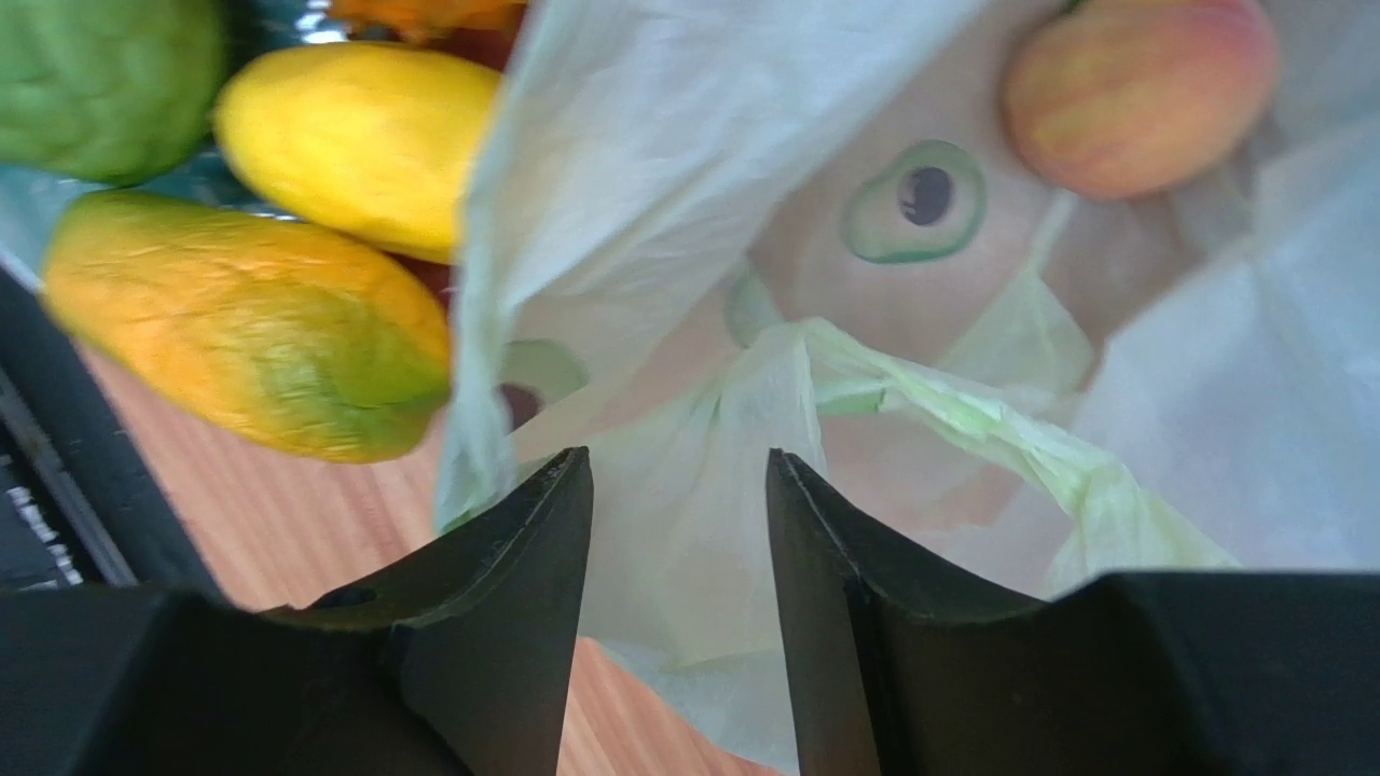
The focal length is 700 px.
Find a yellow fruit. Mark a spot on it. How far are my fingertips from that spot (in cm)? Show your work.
Where the fingertips would meet: pixel (678, 466), depth ≈ 14.9 cm
Yellow fruit: pixel (261, 316), depth ≈ 16.7 cm
Ahead = object depth − fingertip depth = 16.7 − 14.9 = 1.8 cm
Right of the fingertips ≈ -10.1 cm
Down from the fingertips ≈ -3.4 cm
Straight-line distance = √(ahead² + right² + down²) = √(1.8² + (-10.1)² + (-3.4)²) = 10.8 cm
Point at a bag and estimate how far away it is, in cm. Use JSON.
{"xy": [1013, 348], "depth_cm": 26.6}
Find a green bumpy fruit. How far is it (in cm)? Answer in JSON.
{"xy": [112, 63], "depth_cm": 15.7}
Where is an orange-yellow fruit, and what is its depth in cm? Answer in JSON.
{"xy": [1137, 87], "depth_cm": 20.5}
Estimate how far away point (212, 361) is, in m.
0.168
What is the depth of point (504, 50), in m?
0.196
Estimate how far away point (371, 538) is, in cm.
26.7
